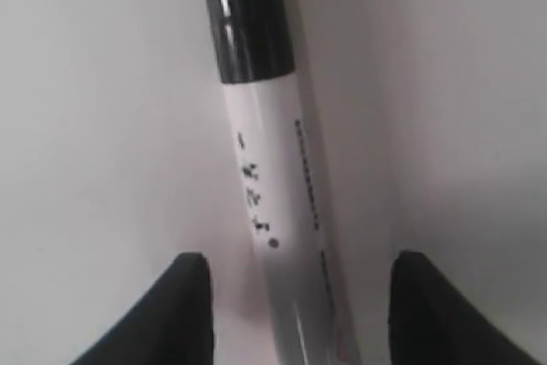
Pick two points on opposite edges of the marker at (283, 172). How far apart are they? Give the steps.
Real size: about 1.3 cm
Edges: (241, 181), (311, 167)
Size in pixels = sqrt((311 - 241)^2 + (181 - 167)^2) = 71 px
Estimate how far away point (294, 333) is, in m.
0.119
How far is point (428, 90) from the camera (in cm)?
12.5
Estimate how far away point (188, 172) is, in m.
0.123
